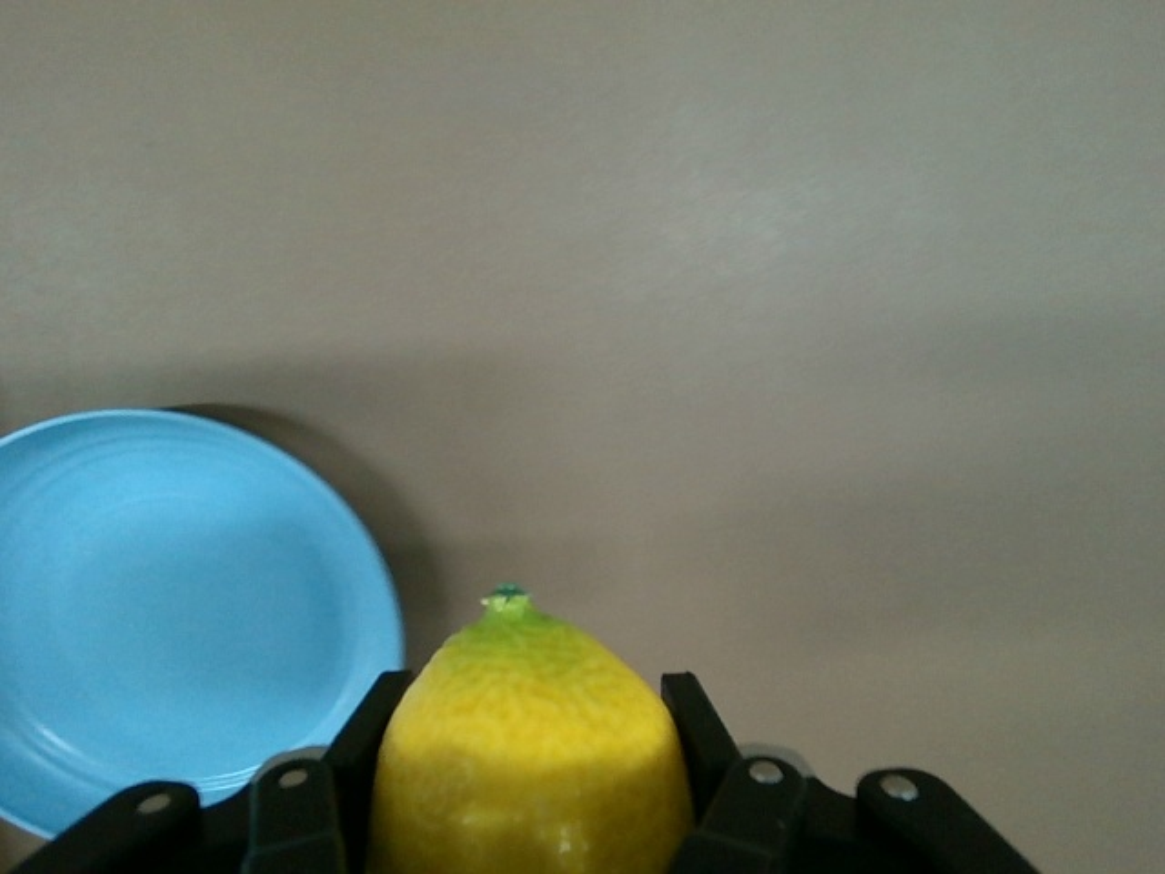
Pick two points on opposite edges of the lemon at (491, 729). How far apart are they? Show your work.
Physical span: about 5.1 cm
Edge pixels: (386, 729), (674, 729)
Apparent span = 674 - 386 = 288 px
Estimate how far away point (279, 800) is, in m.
0.105
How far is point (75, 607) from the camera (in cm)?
29.8
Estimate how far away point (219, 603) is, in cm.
30.3
